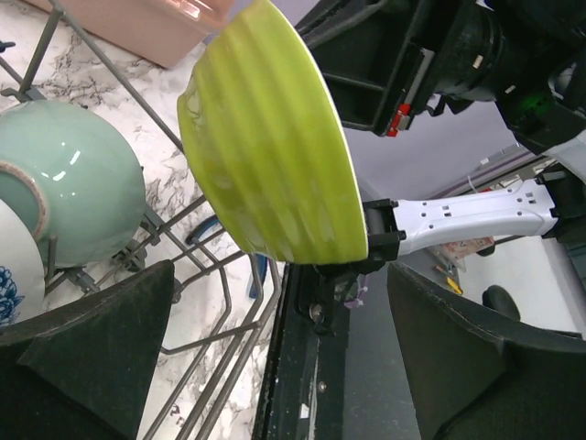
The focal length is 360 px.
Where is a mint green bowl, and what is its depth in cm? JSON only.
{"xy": [71, 182], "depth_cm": 21.5}
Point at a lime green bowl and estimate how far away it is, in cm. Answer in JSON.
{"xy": [267, 153], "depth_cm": 11.1}
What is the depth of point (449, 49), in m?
0.185
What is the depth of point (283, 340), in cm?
46.1
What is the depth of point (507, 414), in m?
0.066
